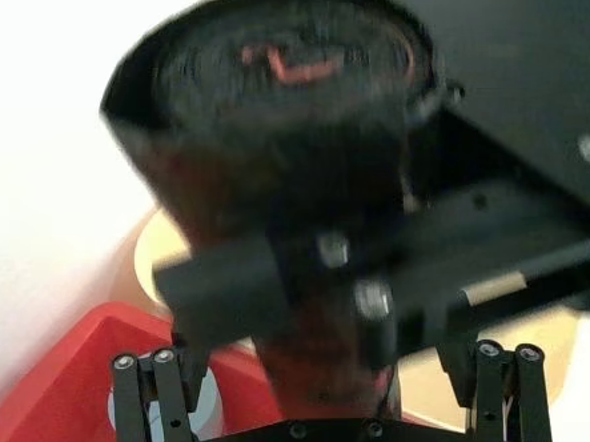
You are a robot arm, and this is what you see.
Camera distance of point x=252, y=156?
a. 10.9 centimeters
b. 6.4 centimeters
b
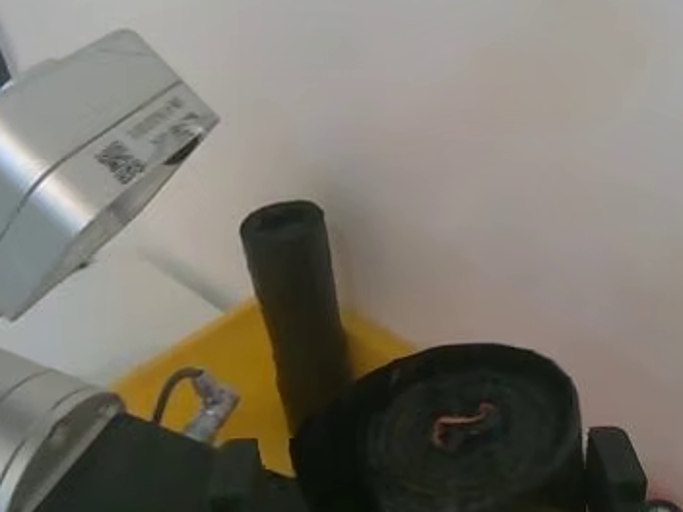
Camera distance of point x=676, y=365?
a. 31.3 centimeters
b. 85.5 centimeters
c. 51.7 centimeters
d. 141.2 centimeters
a
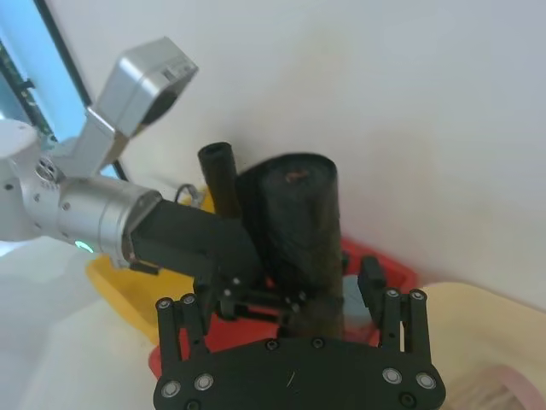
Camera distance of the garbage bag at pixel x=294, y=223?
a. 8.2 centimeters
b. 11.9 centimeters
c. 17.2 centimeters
c
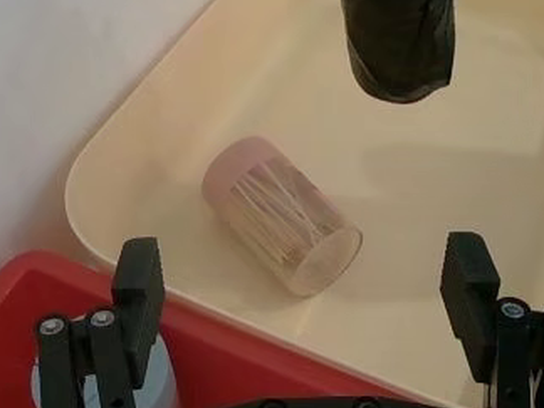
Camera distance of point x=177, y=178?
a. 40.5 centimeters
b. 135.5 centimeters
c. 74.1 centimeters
a
